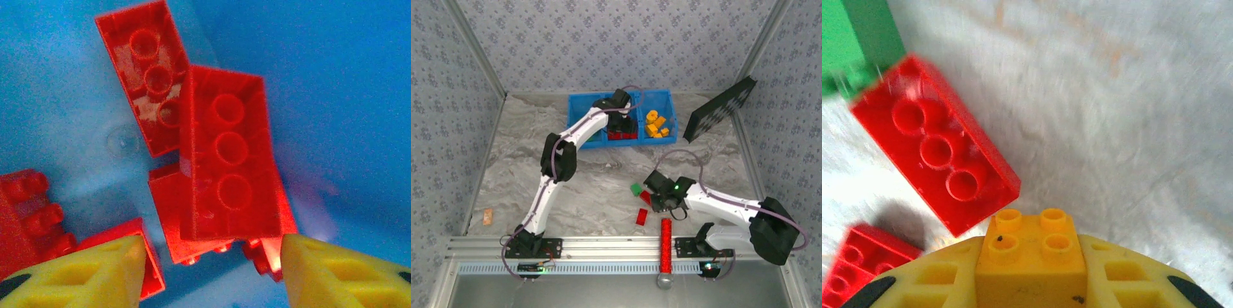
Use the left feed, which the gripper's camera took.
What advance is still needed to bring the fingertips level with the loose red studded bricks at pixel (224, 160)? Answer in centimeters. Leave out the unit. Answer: 1.3
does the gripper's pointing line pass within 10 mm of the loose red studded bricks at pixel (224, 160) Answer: No.
